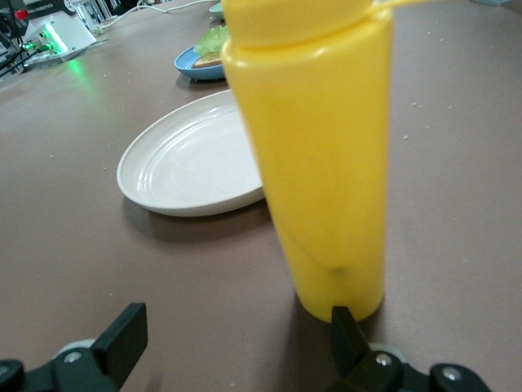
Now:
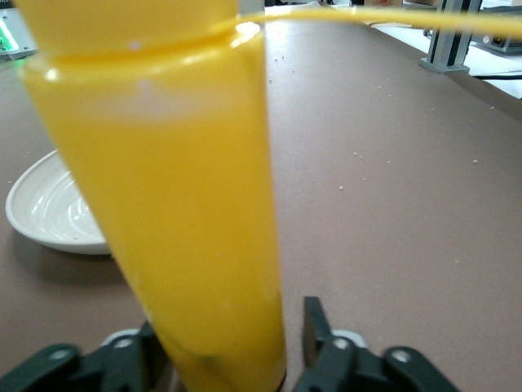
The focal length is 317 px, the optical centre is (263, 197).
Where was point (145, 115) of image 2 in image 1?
[320, 73]
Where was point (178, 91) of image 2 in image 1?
[341, 53]
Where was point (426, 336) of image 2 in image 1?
[508, 253]
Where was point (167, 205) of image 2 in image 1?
[326, 139]
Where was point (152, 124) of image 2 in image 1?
[323, 79]
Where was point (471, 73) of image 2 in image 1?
out of view
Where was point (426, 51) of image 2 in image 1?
out of view
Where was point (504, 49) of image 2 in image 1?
out of view
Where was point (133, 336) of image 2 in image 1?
on the gripper
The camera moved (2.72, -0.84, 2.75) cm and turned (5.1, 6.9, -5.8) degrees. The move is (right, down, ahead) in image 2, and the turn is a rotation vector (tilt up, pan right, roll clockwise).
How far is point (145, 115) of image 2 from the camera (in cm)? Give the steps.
In image 1: (320, 73)
Lens distortion: small
Corrected for the turn = (320, 73) rotated by (-5.1, -6.9, 5.8) degrees = (290, 110)
Shift in x = 290 - 145 = 145 px
Pixels from centre = 290 - 263 = 27 px
Depth = (focal length * move right - pixels from centre * move ahead) / shift = (317 * 2.72 - 27 * 2.75) / 145 = (862.24 - 74.25) / 145 = 787.99 / 145 = 5.4 cm
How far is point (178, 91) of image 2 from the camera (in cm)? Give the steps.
In image 1: (341, 53)
Lens distortion: small
Corrected for the turn = (341, 53) rotated by (-5.1, -6.9, 5.8) degrees = (311, 95)
Shift in x = 311 - 178 = 133 px
Pixels from centre = 311 - 263 = 48 px
Depth = (focal length * move right - pixels from centre * move ahead) / shift = (317 * 2.72 - 48 * 2.75) / 133 = (862.24 - 132) / 133 = 730.24 / 133 = 5.5 cm
